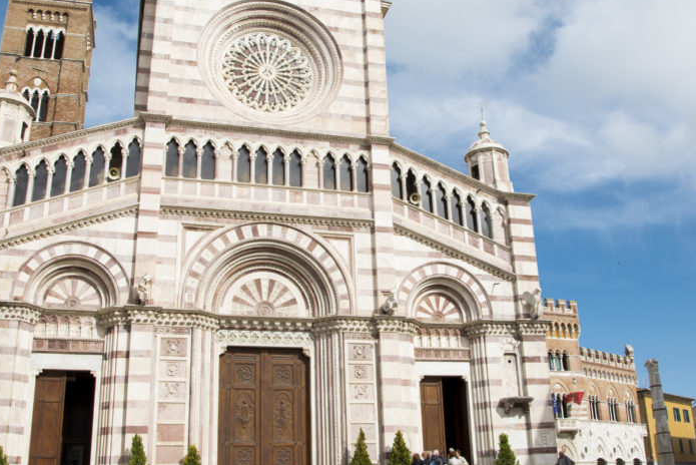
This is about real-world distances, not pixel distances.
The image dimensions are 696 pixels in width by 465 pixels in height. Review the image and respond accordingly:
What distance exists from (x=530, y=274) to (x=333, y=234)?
7.27m

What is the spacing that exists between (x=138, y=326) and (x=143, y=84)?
9.17 m

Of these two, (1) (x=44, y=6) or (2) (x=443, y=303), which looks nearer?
(2) (x=443, y=303)

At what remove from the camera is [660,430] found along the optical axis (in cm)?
2530

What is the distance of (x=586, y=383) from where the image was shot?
184 ft

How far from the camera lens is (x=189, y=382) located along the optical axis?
21.7 meters

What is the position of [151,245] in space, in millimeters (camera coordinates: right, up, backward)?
(-5764, -358, -22553)

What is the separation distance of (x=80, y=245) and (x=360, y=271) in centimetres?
839

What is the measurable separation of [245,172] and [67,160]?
537 centimetres

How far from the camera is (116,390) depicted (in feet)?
69.3

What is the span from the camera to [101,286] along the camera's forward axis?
882 inches

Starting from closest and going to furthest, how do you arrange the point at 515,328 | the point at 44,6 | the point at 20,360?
the point at 20,360 < the point at 515,328 < the point at 44,6

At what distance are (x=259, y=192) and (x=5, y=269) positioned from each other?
7.60 m

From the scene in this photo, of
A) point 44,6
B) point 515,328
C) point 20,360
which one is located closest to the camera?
point 20,360

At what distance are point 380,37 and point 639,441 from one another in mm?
45540

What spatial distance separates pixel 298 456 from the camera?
74.6 ft

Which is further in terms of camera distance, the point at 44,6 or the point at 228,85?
the point at 44,6

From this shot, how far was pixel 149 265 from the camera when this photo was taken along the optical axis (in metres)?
22.3

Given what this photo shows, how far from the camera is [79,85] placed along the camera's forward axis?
174ft

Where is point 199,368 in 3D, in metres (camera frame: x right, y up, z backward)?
(-4.21, -3.85, -21.88)

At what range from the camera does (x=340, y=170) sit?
25419 mm

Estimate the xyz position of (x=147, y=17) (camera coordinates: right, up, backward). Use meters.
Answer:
(-7.18, 7.72, -27.25)

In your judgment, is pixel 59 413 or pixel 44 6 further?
pixel 44 6
